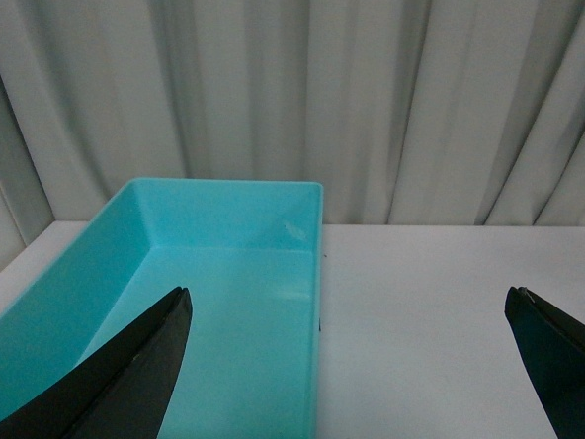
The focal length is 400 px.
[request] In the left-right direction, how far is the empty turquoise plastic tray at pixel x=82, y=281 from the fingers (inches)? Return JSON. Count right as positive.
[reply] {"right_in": -9.2}
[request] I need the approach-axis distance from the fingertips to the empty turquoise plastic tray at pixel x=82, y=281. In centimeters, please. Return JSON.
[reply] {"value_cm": 22.4}
